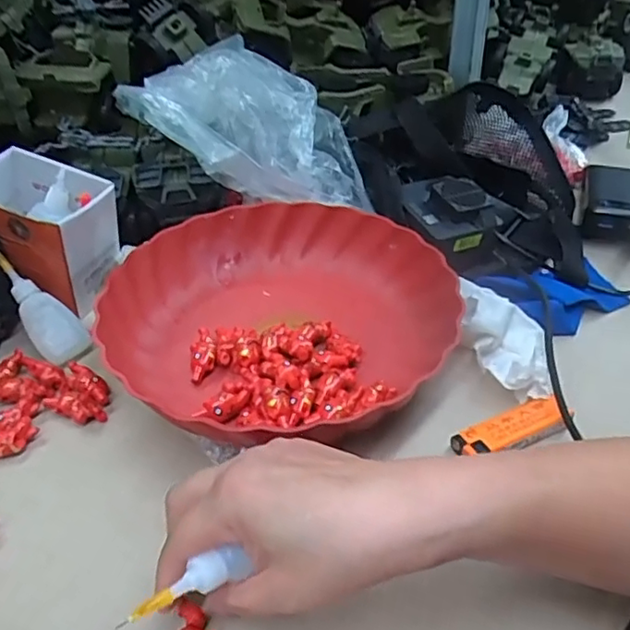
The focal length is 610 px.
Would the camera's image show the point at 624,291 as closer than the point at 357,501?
No

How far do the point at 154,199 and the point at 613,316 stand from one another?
39.6 cm

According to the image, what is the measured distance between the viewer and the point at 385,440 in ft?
1.253

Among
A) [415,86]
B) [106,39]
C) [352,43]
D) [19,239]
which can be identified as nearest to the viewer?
[19,239]

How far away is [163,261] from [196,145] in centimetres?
10.8

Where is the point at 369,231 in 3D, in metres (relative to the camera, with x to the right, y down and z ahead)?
(0.046, -0.069, 0.510)

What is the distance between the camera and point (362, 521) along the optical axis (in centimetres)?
24.6

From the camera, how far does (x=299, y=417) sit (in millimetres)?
388

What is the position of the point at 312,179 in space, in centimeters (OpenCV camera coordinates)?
(-0.2, -11.8, 53.3)

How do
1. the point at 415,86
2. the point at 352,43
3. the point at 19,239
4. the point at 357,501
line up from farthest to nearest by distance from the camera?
1. the point at 352,43
2. the point at 415,86
3. the point at 19,239
4. the point at 357,501

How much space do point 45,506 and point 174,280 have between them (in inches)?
7.97

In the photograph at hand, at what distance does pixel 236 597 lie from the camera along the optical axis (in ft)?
0.897

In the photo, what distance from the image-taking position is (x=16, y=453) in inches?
15.28

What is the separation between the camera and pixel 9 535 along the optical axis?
344mm

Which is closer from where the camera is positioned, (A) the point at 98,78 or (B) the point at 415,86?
(A) the point at 98,78

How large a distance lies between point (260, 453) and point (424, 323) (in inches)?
7.87

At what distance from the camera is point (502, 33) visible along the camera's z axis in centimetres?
89.3

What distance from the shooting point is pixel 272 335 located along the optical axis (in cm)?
43.9

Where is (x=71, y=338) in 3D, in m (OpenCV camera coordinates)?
(-0.178, 0.017, 0.449)

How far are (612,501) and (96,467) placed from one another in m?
0.290

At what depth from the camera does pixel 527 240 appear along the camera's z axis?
53.2cm

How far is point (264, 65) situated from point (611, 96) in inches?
23.09
